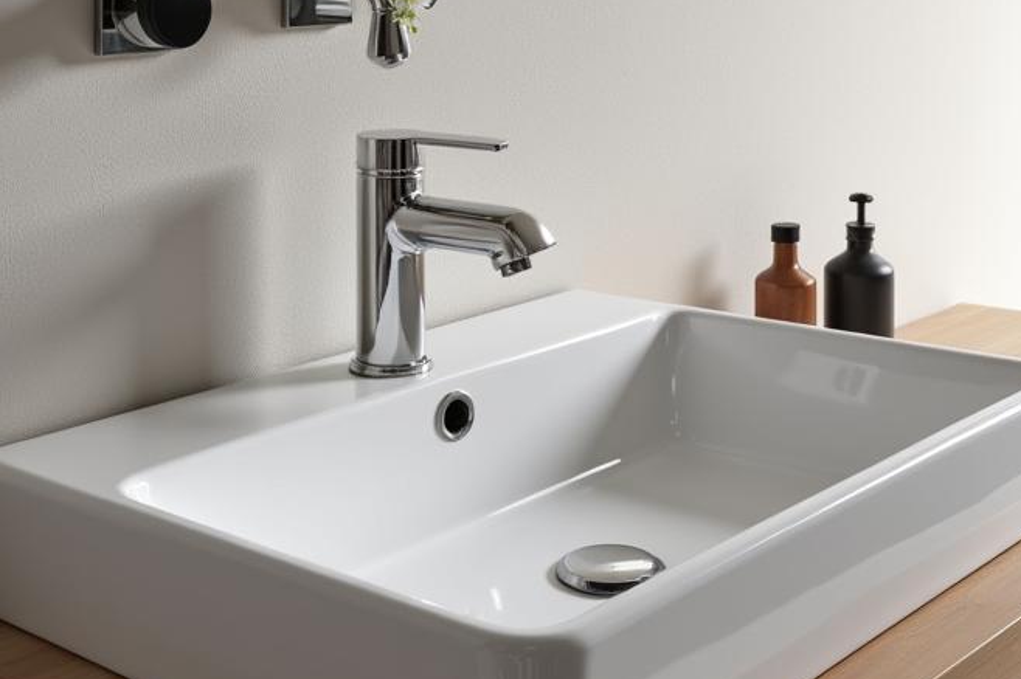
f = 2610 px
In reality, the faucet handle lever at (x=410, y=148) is 0.03 m wide.
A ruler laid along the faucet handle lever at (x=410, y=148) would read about 0.12 m.
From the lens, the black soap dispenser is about 2.49 m away.
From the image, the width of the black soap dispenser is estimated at 0.06 m.
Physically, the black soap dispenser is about 0.13 m in length.
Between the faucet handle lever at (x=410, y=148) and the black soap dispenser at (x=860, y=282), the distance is 0.61 m.
